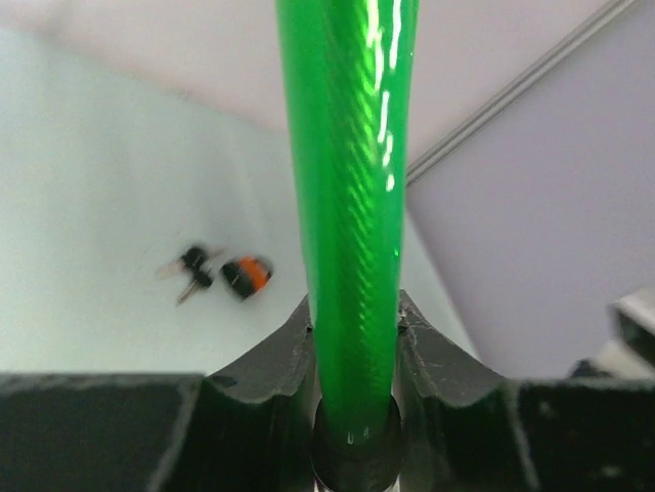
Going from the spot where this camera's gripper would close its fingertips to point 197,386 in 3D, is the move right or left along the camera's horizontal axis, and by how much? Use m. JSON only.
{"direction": "left", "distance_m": 0.024}

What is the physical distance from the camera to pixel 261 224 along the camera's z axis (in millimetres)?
614

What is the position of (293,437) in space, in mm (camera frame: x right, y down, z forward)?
(-6, 32, 75)

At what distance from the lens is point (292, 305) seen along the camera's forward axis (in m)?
0.566

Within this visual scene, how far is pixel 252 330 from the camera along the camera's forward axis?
1.642ft

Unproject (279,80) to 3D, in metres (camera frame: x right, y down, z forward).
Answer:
(-0.073, -0.258, 0.695)

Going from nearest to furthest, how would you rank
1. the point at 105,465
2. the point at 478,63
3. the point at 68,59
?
the point at 105,465
the point at 68,59
the point at 478,63

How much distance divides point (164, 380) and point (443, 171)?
1024mm

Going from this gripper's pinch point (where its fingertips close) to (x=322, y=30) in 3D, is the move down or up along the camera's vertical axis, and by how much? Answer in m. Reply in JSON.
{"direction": "up", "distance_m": 0.046}

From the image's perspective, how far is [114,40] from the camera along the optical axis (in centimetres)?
56.4

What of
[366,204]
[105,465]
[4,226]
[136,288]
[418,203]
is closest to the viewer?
[105,465]

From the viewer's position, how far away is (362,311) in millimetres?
71

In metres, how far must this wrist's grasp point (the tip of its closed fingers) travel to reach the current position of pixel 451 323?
0.749

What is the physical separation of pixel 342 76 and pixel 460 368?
0.056 m

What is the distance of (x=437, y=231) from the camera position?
0.995m

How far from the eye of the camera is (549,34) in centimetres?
80.2

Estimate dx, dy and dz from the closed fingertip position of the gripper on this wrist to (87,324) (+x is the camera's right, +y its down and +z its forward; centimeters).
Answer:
(-21.1, 4.6, 23.6)

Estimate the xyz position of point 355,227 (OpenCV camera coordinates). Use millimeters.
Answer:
(4, -3, 64)

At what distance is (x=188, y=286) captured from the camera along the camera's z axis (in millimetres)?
475

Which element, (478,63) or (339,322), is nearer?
(339,322)

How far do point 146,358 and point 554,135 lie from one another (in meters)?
0.816

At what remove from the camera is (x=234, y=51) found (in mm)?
629

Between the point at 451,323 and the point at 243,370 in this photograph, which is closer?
the point at 243,370

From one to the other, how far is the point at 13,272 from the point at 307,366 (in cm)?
37.2

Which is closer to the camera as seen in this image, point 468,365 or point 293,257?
point 468,365

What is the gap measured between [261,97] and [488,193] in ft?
1.678

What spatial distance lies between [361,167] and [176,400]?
0.037 m
